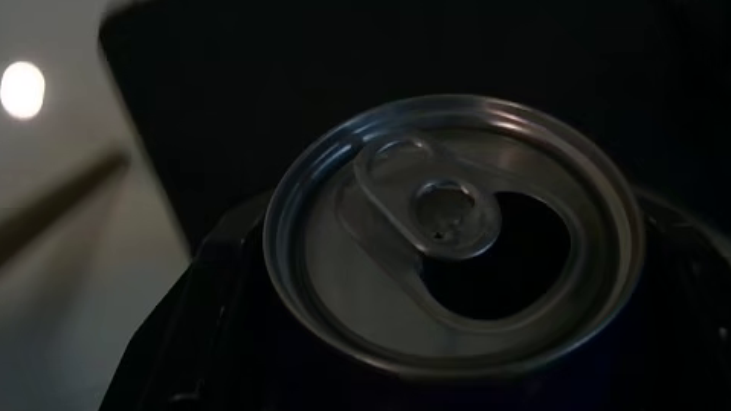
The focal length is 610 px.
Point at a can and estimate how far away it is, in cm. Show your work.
Location: (455, 240)
Edge pixels: (276, 297), (632, 297)
Span in pixels = 632 - 276 = 356 px
Physical span ≈ 4.1 cm
Distance from the camera = focal length × physical span / span in pixels = 610 × 4.1 / 356 = 7.0 cm
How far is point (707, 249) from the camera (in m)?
0.074
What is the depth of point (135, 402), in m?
0.063
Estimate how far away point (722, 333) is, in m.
0.066
